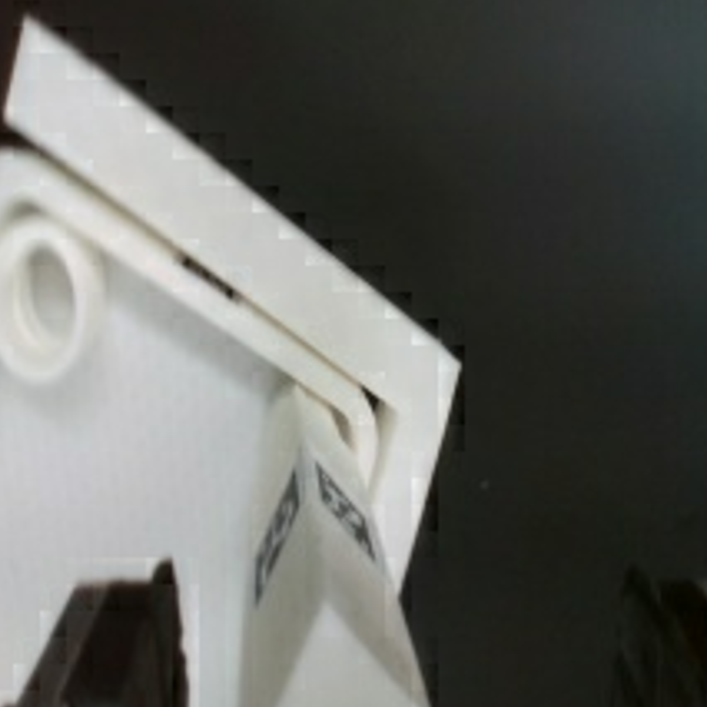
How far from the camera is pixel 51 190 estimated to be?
184 millimetres

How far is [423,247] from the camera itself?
0.23 meters

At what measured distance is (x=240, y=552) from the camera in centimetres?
23.4

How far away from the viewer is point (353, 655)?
107 mm

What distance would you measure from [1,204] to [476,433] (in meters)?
0.20

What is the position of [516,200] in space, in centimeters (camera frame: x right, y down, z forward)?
(7.5, -4.0, 24.0)

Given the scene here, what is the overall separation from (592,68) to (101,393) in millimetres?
229

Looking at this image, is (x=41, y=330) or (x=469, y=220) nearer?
(x=41, y=330)

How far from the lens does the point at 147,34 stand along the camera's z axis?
206 mm

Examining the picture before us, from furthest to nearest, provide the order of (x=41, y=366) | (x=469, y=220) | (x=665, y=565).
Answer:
1. (x=665, y=565)
2. (x=469, y=220)
3. (x=41, y=366)

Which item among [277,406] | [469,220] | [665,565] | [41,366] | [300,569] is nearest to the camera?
[300,569]

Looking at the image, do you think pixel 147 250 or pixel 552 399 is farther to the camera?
pixel 552 399

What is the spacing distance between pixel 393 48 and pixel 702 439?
19.9 cm

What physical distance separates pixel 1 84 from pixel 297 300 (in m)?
0.12

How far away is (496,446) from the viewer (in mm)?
253

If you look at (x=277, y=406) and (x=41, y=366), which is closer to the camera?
(x=41, y=366)

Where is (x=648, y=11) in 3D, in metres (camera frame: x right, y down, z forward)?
(0.137, -0.089, 0.240)

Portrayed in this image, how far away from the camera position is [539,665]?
27.2 centimetres

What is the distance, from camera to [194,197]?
191mm

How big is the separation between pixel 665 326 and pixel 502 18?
12.2 centimetres

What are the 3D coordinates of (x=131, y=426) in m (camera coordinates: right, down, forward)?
(-0.092, 0.017, 0.220)

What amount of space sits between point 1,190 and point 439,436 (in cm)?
16.7

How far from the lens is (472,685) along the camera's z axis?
0.27m
